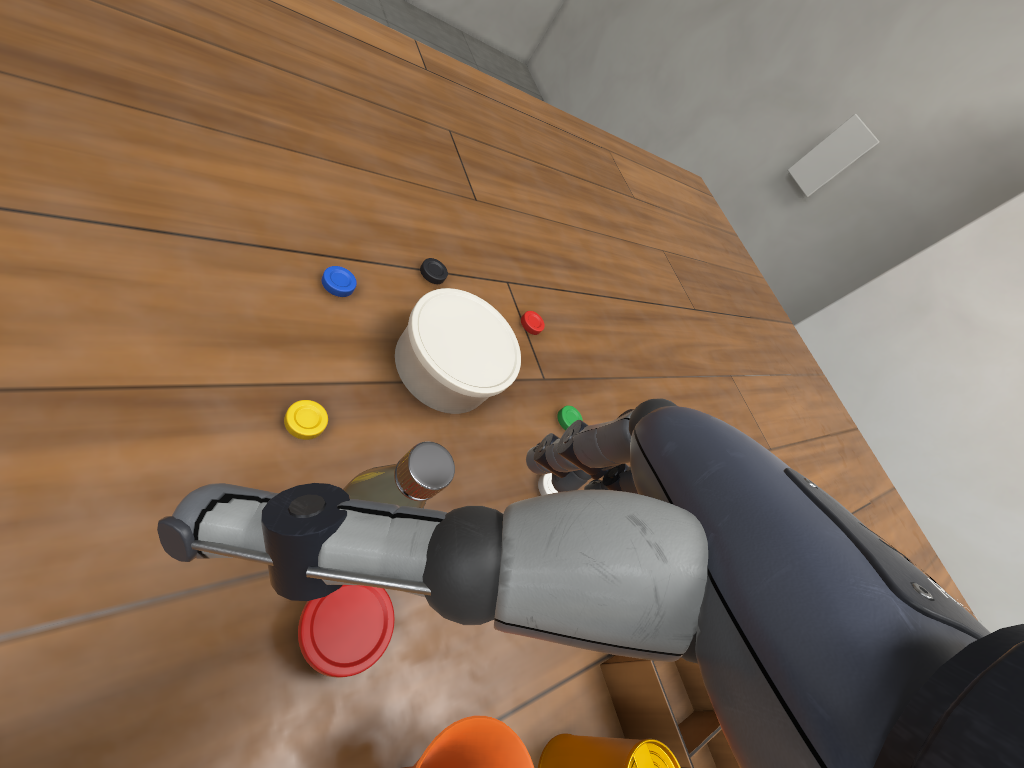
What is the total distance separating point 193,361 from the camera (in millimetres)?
346

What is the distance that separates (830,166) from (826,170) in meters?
0.018

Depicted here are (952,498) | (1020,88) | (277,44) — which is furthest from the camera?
(1020,88)

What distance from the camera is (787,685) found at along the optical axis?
6.4 cm

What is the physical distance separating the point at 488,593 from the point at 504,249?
0.588 meters

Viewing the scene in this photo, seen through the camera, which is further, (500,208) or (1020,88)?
(1020,88)

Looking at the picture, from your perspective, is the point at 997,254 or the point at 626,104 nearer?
the point at 997,254

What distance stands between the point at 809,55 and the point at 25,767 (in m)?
2.814

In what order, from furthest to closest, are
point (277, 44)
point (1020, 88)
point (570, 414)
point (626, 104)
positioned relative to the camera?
point (626, 104) → point (1020, 88) → point (277, 44) → point (570, 414)

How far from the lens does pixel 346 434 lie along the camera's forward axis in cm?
38.4

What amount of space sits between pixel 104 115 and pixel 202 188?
9.1cm

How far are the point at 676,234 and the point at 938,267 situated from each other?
81.7cm

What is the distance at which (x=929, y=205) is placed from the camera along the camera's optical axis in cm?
172.0

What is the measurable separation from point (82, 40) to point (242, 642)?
1.753 ft

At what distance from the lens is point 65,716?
23.3 cm

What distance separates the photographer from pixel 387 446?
39.9 centimetres

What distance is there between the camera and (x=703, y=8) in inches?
93.47

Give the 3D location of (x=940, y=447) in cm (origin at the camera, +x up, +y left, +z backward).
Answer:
(-16.9, -114.1, -125.9)

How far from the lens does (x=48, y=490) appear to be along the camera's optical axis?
10.59 inches

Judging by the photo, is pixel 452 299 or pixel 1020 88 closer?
pixel 452 299

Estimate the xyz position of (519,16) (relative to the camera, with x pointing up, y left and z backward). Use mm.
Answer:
(2425, -49, -3118)

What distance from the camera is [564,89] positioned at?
10.289 feet

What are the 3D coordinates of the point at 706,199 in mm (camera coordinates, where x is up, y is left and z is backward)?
(492, -519, -1260)
